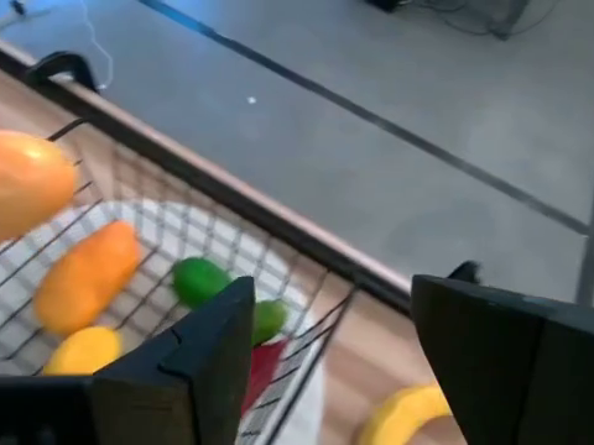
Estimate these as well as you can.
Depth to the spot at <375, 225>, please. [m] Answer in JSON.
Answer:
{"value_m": 1.64}
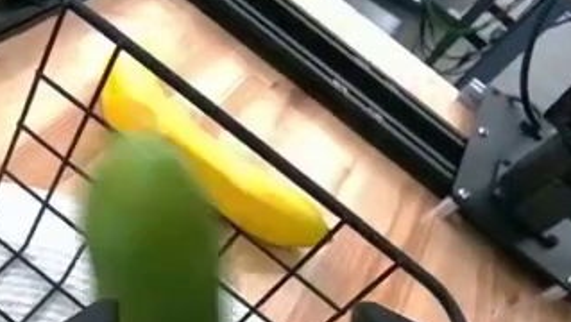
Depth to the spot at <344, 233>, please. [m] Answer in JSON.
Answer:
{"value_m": 0.40}
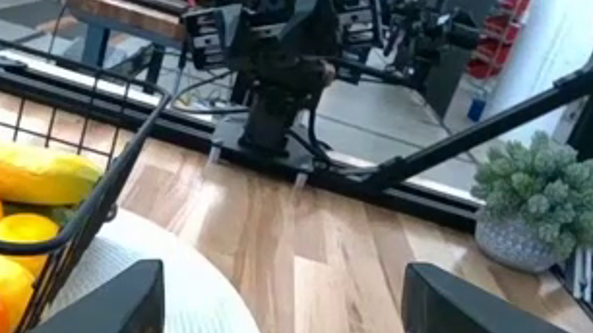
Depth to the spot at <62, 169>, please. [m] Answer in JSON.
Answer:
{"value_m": 0.40}
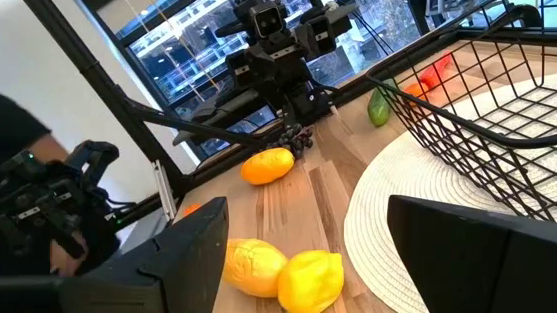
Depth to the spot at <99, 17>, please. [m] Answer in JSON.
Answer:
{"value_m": 3.34}
